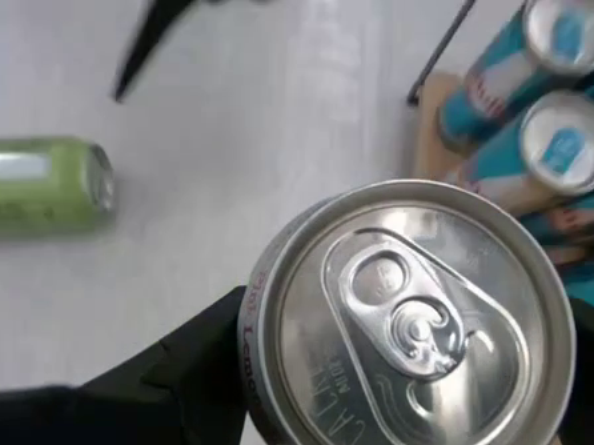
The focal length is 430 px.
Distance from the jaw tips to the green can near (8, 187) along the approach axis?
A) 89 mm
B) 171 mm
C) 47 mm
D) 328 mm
B)
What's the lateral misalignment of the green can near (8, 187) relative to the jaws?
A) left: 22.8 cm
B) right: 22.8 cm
A)
